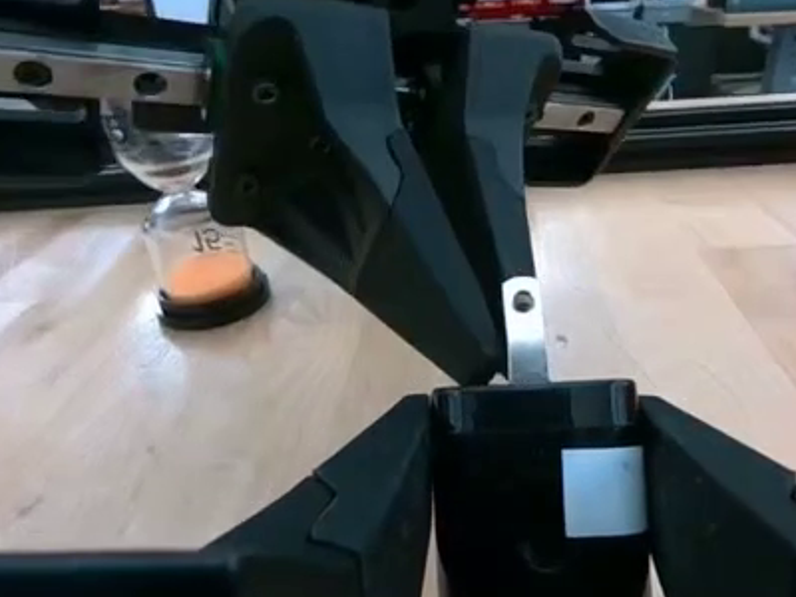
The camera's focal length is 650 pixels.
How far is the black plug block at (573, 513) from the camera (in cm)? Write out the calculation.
Actual size ≈ 3.0 cm
Opposite edges: (437, 521), (648, 510)
Size in pixels = √((648 - 437)² + (521 - 510)²) = 211 px
Distance = focal length × actual size / size in pixels = 650 × 3.0 / 211 = 9.2 cm
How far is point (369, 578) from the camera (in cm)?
6.2
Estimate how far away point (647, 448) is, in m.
0.094
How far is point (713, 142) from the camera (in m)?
0.379
